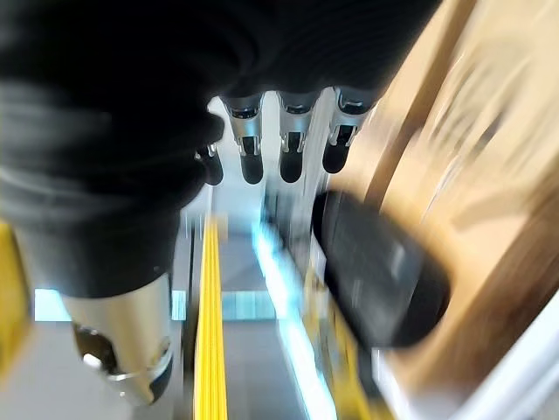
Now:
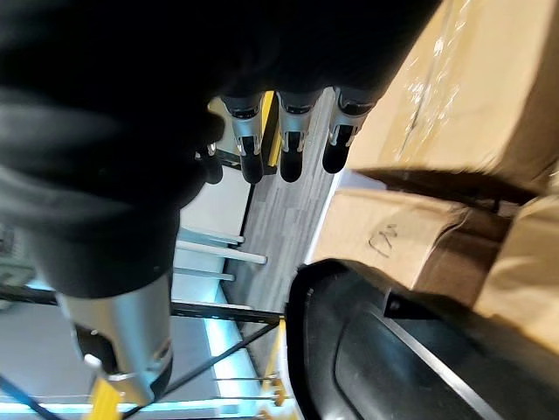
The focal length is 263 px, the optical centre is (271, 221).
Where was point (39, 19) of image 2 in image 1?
on the gripper
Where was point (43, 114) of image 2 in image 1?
on the gripper
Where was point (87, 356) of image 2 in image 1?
on the gripper
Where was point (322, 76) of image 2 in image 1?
on the gripper
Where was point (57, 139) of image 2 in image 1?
on the gripper
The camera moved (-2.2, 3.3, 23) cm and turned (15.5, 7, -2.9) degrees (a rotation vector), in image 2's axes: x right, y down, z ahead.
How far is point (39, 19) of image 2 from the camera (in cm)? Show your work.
In image 1: it moves with the camera, so can't triangulate
Depth ≈ 3.6 cm
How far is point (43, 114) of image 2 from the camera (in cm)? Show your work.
In image 1: it moves with the camera, so can't triangulate
Depth ≈ 4.2 cm
